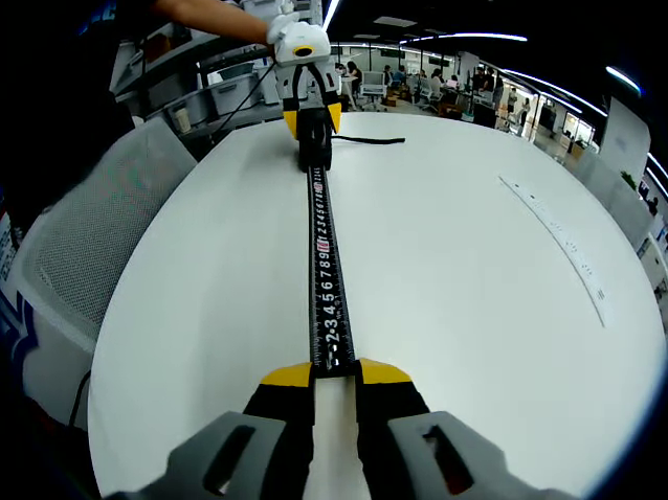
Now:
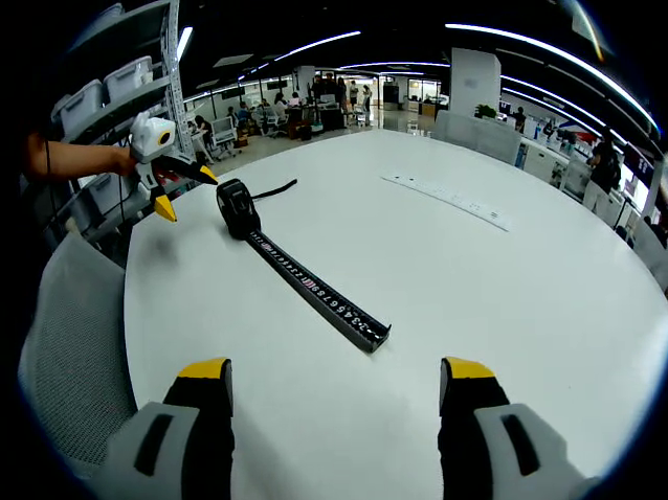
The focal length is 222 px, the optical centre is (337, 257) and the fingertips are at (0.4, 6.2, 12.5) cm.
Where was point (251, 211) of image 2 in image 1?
[325, 145]
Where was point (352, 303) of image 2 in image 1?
[344, 299]
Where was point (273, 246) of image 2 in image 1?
[325, 189]
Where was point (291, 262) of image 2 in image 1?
[327, 214]
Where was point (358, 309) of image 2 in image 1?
[345, 311]
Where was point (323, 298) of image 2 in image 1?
[320, 271]
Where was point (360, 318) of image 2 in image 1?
[338, 323]
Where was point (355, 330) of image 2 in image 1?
[321, 330]
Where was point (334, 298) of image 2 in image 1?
[332, 279]
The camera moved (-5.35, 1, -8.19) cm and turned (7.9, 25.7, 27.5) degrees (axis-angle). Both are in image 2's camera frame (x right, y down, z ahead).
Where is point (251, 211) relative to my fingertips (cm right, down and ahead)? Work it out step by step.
Match in image 1: (325, 145)
Lens distortion: small
With the camera's turn undone = (325, 145) rotated by (-7.9, -25.7, -27.5) degrees = (169, 209)
Parallax in x = 169 - 251 = -82 px
Pixels from centre = 169 - 337 = -168 px
Depth = (focal length * move right - pixels from centre * move ahead) / parallax = (222 * (-5.35) - (-168) * (-8.19)) / (-82) = (-1187.7 - 1375.92) / (-82) = -2563.62 / (-82) = 31.3 cm
Right of the camera: about -13.0 cm
Down from the camera: about -6.9 cm
Offset = (right, down, depth) - fingertips = (-13.0, -6.9, 31.3) - (0.4, 6.2, 12.5) = (-13.4, -13.1, 18.8) cm
Between the fingers? no
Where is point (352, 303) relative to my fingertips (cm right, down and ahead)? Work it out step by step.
Match in image 1: (344, 299)
Lens distortion: small
With the camera's turn undone = (344, 299) rotated by (-7.9, -25.7, -27.5) degrees = (271, 352)
Parallax in x = 271 - 352 = -81 px
Pixels from centre = 271 - 337 = -66 px
Depth = (focal length * move right - pixels from centre * move ahead) / parallax = (222 * (-5.35) - (-66) * (-8.19)) / (-81) = (-1187.7 - 540.54) / (-81) = -1728.24 / (-81) = 21.3 cm
Right of the camera: about 1.5 cm
Down from the camera: about 4.6 cm
Offset = (right, down, depth) - fingertips = (1.5, 4.6, 21.3) - (0.4, 6.2, 12.5) = (1.1, -1.6, 8.8) cm
Between the fingers? no
